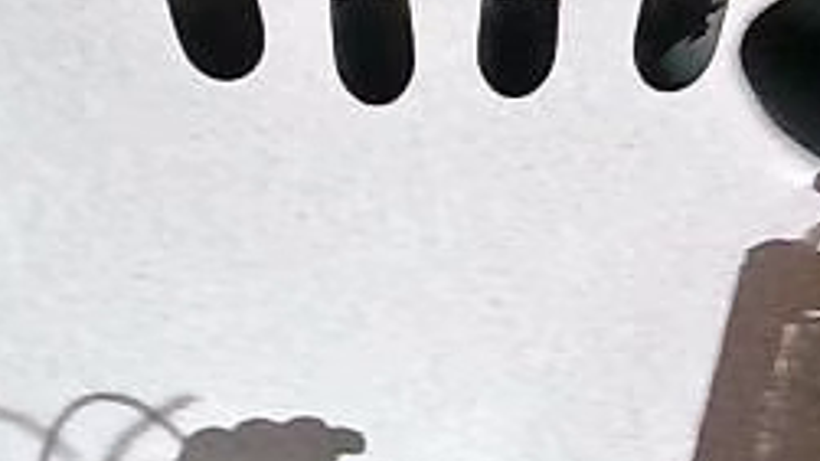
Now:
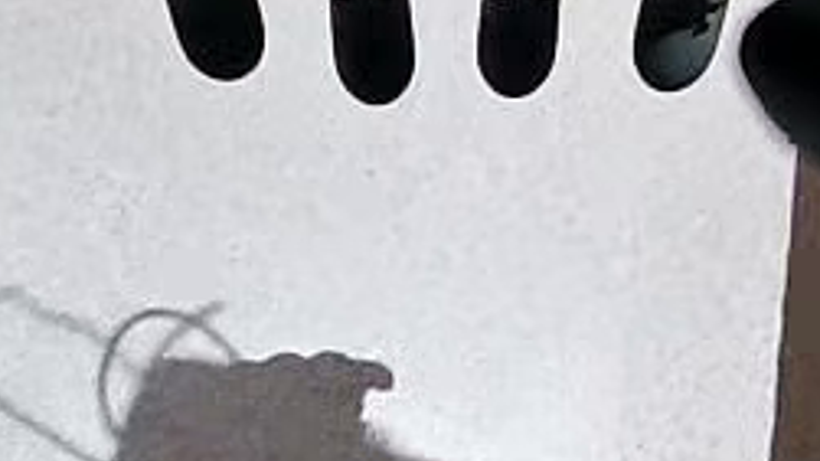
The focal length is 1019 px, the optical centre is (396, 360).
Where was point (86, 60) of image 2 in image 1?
[40, 52]
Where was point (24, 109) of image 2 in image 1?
out of view
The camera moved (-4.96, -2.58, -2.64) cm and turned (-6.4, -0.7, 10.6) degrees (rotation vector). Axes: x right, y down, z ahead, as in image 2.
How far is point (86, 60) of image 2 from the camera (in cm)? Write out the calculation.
Match in image 1: (40, 52)
Lens distortion: small
Without the rotation = (40, 52) rotated by (6.4, 0.7, -10.6) degrees = (-22, -1)
Parallax in x = -22 - 86 = -108 px
Pixels from centre = -22 - 396 = -418 px
Depth = (focal length * move right - pixels from centre * move ahead) / parallax = (1019 * (-4.96) - (-418) * (-2.64)) / (-108) = (-5054.24 - 1103.52) / (-108) = -6157.76 / (-108) = 57.0 cm
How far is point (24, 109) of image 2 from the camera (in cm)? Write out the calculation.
Match in image 1: out of view, so can't triangulate
Depth ≈ 56.6 cm
